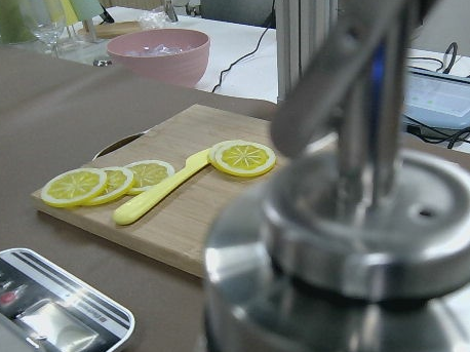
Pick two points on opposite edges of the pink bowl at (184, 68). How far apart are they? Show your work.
Actual size ≈ 19.4 cm
Edge pixels: (109, 43), (207, 61)
Size in the image = √((207 − 109)² + (61 − 43)²) = 100 px
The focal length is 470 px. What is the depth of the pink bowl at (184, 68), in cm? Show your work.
Depth = focal length × actual size / size in the image = 470 × 19.4 / 100 = 91.2 cm
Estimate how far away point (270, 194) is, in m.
0.171
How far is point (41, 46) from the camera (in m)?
1.001
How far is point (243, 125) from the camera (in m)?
0.537
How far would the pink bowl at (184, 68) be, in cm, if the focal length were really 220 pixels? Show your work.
Depth = focal length × actual size / size in the image = 220 × 19.4 / 100 = 42.7 cm
